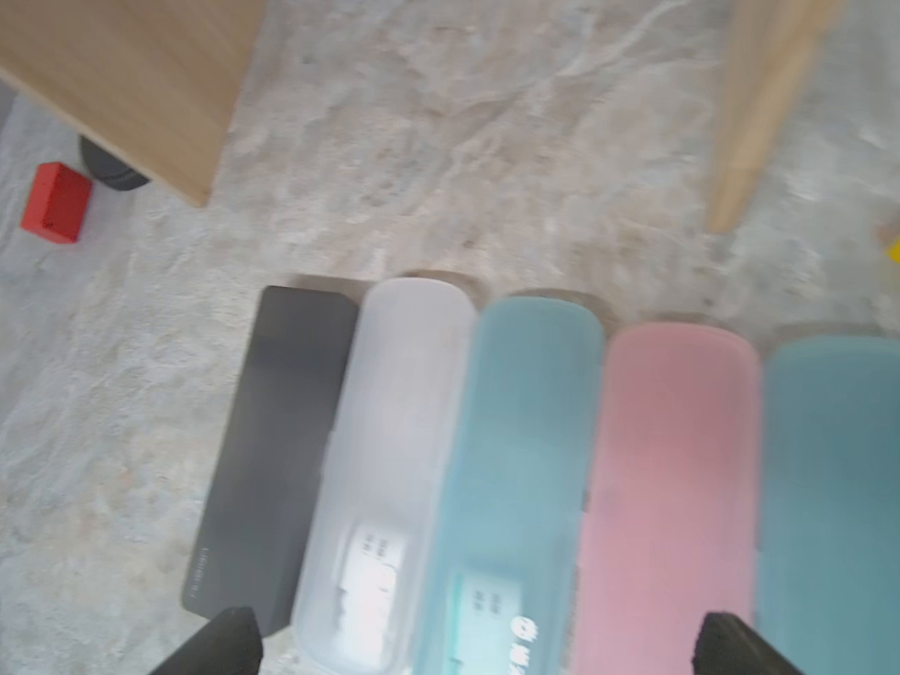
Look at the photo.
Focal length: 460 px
Would a gripper nudging the black case at (254,526) straight to the image's vertical midline push it left or right?
Right.
If the left and right halves of the photo were swapped, would the black case at (254,526) end up in the left half?
No.
